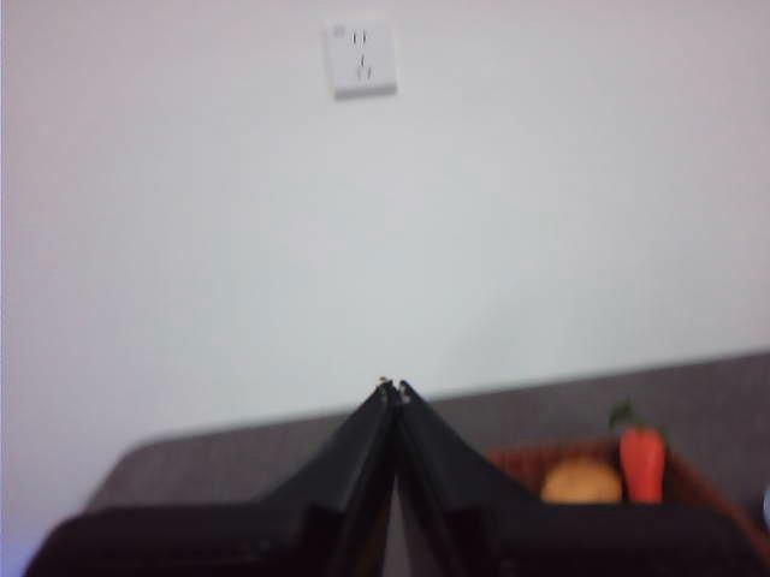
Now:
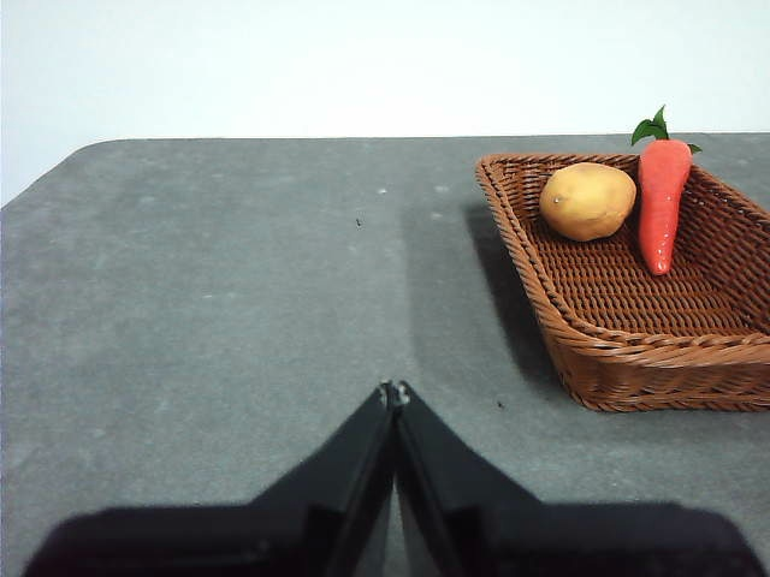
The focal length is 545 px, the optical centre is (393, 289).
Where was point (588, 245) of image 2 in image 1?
hidden
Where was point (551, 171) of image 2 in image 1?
[544, 462]
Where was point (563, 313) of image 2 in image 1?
out of view
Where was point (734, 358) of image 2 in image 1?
out of view
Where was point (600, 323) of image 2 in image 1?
out of view
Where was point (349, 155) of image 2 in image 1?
hidden
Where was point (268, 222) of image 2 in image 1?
hidden
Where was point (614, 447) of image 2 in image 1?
out of view
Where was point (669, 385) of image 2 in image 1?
out of view
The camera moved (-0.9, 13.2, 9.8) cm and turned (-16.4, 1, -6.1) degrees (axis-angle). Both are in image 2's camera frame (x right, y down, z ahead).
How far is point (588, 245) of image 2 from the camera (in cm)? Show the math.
Match in image 1: hidden, so can't triangulate
Depth by eye ~ 44.8 cm
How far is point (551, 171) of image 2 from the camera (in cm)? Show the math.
Match in image 1: (544, 462)
Lens distortion: small
Without the rotation = (544, 462) rotated by (16.4, -1, 6.1) degrees = (516, 314)
Disparity in y = 314 - 171 = 143 px
Pixels from centre = 314 - 289 = 25 px
Depth = (focal length * move down - pixels from centre * move ahead) / disparity = (545 * 13.2 - 25 * 9.8) / 143 = (7194 - 245) / 143 = 6949 / 143 = 48.6 cm
